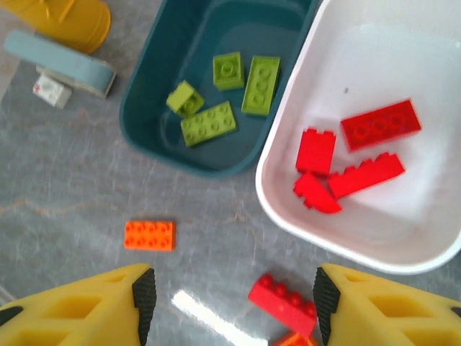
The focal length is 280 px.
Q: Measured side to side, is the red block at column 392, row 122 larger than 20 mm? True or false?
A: True
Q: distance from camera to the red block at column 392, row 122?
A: 261 mm
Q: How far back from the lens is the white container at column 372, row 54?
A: 296 mm
